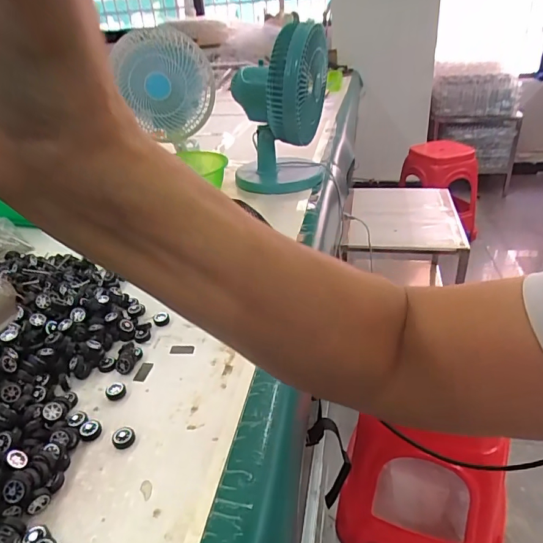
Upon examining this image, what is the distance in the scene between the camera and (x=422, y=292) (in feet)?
0.905

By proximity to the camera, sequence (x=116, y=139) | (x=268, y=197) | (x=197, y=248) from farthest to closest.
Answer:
(x=268, y=197)
(x=197, y=248)
(x=116, y=139)

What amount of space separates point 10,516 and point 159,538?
4.68 inches

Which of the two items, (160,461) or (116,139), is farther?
(160,461)

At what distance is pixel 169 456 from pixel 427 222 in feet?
4.202

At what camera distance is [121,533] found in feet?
1.097

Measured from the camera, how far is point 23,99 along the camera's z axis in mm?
126

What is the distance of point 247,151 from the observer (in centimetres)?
123.9

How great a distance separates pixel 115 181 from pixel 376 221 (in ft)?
4.653

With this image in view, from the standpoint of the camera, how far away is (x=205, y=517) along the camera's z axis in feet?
1.121

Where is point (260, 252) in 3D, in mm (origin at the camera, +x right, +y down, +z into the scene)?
(-5, -9, 204)

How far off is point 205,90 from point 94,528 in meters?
0.779

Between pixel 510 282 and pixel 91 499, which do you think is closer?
pixel 510 282

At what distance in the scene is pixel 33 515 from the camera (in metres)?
0.344

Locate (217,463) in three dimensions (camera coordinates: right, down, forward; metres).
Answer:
(-0.047, 0.168, 0.382)

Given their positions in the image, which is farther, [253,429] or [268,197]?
[268,197]

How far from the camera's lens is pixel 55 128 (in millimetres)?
133

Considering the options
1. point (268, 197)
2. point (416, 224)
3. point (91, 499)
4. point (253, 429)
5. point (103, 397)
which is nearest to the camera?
point (91, 499)

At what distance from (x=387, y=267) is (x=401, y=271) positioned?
70mm

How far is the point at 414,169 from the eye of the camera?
7.903ft

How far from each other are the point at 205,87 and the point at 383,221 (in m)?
0.842

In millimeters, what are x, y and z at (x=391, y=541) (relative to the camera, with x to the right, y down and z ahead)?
(269, 604, 973)

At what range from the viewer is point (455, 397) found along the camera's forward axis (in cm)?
24.4
